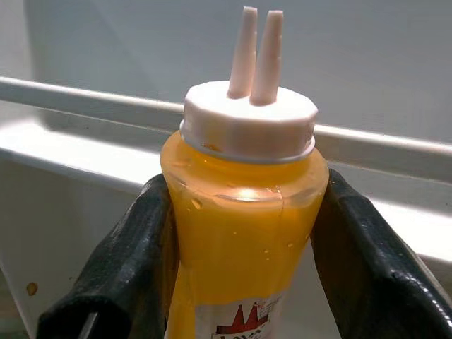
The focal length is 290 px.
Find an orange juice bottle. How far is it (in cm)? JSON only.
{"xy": [245, 172], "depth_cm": 6.5}
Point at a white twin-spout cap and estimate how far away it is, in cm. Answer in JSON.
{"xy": [244, 119], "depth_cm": 5.9}
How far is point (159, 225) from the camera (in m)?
0.06
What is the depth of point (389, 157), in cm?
11.1
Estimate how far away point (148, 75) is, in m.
0.22
